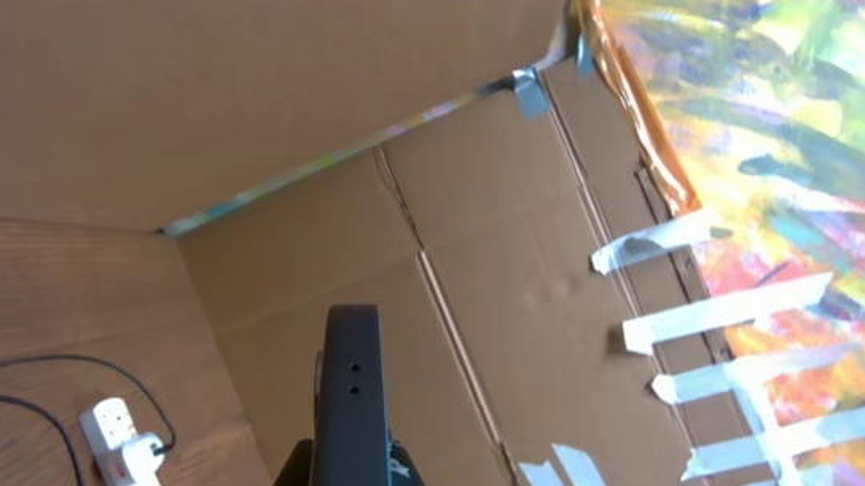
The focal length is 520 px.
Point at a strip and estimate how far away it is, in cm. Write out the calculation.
Position in the image: (731, 308)
Endpoints: (624, 341), (830, 280)
Size in the image = √((830 − 624)² + (341 − 280)²) = 215 px
Actual size ≈ 34.5 cm
Distance from the camera = focal length × actual size / size in the image = 520 × 34.5 / 215 = 83.4 cm
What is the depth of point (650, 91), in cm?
88.4
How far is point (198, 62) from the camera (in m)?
0.488
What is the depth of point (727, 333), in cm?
88.4
